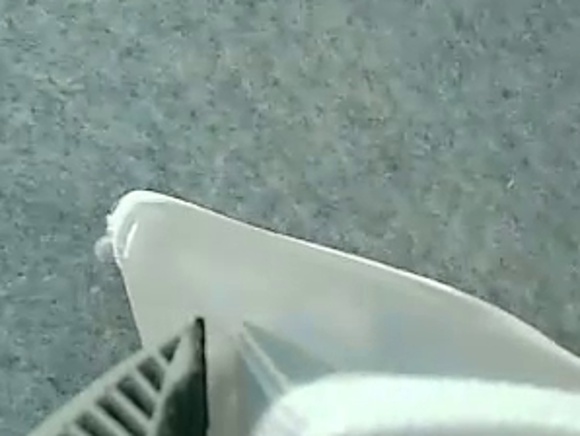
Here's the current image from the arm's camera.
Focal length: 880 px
The actual distance between point (x=361, y=399) and point (x=242, y=166) is close to 8.8 inches.
From the camera's viewpoint, the closer of point (x=361, y=399) and point (x=160, y=30) is point (x=361, y=399).
Between point (x=542, y=69) and point (x=98, y=220), the one that lies farther from the camera is point (x=542, y=69).
The distance from the camera to point (x=551, y=310) comes out to 13.1 inches.
Point (x=242, y=166) sits 12.6 inches from the camera.
The range from the camera to point (x=191, y=156) is 12.6 inches.
